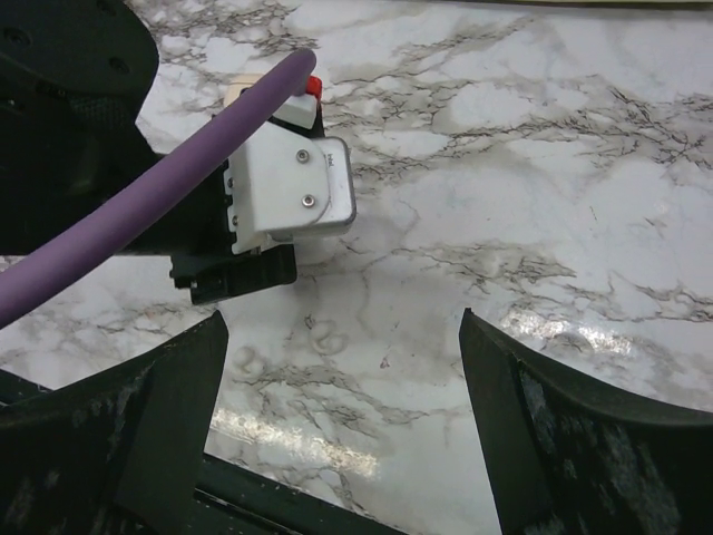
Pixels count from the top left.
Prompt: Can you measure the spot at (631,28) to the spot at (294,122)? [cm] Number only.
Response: 32.0

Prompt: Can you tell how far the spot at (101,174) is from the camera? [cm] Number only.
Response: 16.6

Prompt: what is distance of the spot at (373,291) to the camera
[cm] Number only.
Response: 34.9

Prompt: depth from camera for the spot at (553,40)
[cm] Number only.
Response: 36.2

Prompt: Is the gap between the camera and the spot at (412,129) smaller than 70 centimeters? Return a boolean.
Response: True

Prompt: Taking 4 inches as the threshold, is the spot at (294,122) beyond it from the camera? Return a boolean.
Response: True

